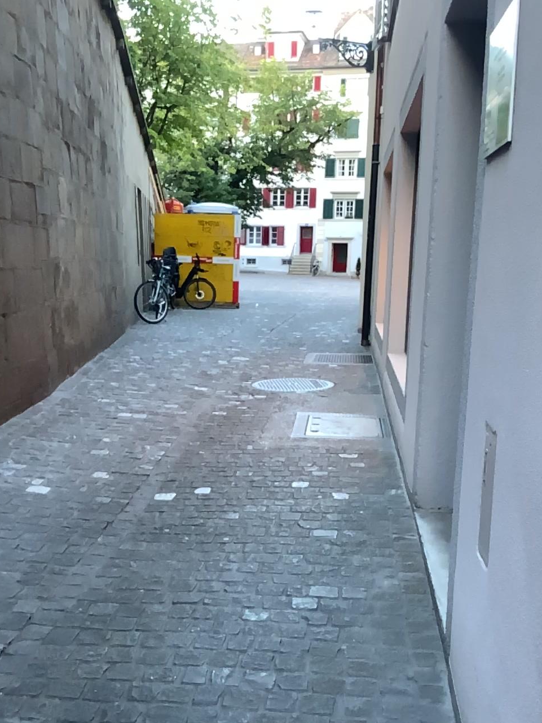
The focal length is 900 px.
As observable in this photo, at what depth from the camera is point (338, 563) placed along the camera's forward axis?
3461 mm

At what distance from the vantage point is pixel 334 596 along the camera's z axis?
3.14 meters

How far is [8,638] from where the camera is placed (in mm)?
2797

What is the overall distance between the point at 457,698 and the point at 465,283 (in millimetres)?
1585

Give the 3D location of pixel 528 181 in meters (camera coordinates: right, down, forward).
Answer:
(0.48, -0.33, 1.74)

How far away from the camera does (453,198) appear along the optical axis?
12.0ft

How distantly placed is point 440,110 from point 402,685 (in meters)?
2.36

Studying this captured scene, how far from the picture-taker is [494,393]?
210 centimetres

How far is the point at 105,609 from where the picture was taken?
304 cm

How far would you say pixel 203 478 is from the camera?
4.60 m

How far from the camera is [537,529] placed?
152 centimetres

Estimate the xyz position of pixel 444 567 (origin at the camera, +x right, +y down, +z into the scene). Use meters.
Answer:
(0.60, 0.71, 3.12)

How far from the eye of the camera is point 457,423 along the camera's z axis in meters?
3.28

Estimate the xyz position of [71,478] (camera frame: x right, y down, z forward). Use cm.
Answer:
(-102, 60, 456)
